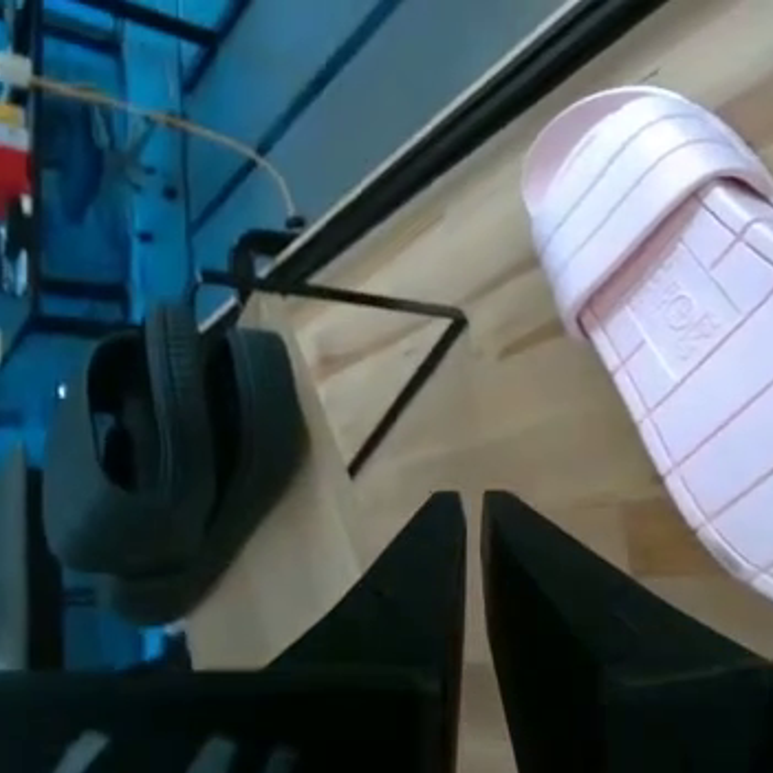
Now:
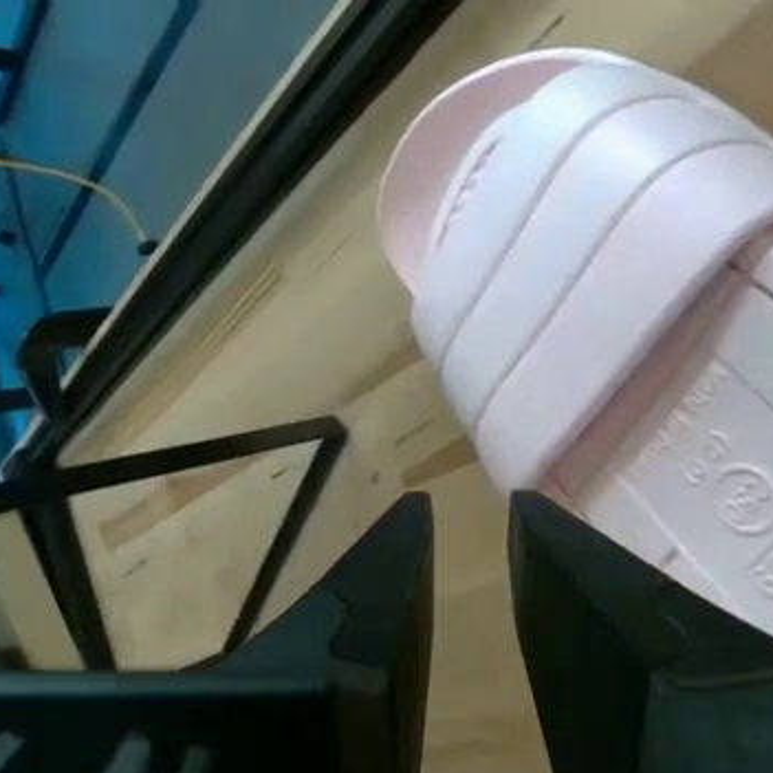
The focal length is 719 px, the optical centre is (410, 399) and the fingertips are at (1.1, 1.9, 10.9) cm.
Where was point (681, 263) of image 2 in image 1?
[668, 192]
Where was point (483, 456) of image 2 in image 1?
[556, 297]
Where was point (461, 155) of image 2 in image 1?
[576, 143]
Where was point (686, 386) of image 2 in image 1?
[666, 256]
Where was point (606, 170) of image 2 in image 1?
[645, 150]
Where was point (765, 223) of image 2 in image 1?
[712, 176]
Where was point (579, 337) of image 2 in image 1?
[617, 229]
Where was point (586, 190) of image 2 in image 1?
[634, 160]
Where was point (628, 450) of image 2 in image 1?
[631, 293]
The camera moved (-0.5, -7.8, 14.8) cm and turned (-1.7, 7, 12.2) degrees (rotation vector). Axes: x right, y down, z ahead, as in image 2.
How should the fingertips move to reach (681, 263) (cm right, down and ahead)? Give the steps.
Same point in image 1: (668, 192)
Lens distortion: small
Without the rotation = (668, 192) rotated by (1.7, -7, -12.2) degrees = (525, 136)
Shift in x = 525 - 681 = -156 px
Pixels from centre = 525 - 410 = 115 px
Depth = (focal length × move right - pixels from centre × move ahead) / shift = (719 × (-0.5) - 115 × 14.8) / (-156) = (-359.5 - 1702) / (-156) = -2061.5 / (-156) = 13.2 cm
Right of the camera = (x - centre x) × depth / focal length = (681 - 410) × 13.2 / 719 = 5.0 cm
Down from the camera = (y - centre y) × depth / focal length = (263 - 399) × 13.2 / 719 = -2.5 cm
From the fingertips = (right, down, depth) - fingertips = (5.0, -2.5, 13.2) - (1.1, 1.9, 10.9) = (3.9, -4.4, 2.3) cm
Between the fingers? no
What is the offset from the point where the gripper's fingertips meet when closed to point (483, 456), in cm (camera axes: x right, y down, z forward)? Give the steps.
Same point in image 1: (556, 297)
Lens distortion: small
Without the rotation = (556, 297) rotated by (1.7, -7, -12.2) degrees = (441, 258)
Shift in y = 258 - 456 = -198 px
Pixels from centre = 258 - 399 = -141 px
Depth = (focal length × move down - pixels from centre × move ahead) / shift = (719 × (-7.8) - (-141) × 14.8) / (-198) = (-5608.2 - (-2086.8)) / (-198) = -3521.4 / (-198) = 17.8 cm
Right of the camera = (x - centre x) × depth / focal length = (483 - 410) × 17.8 / 719 = 1.8 cm
Down from the camera = (y - centre y) × depth / focal length = (456 - 399) × 17.8 / 719 = 1.4 cm
From the fingertips = (right, down, depth) - fingertips = (1.8, 1.4, 17.8) - (1.1, 1.9, 10.9) = (0.7, -0.5, 6.9) cm
Between the fingers? no
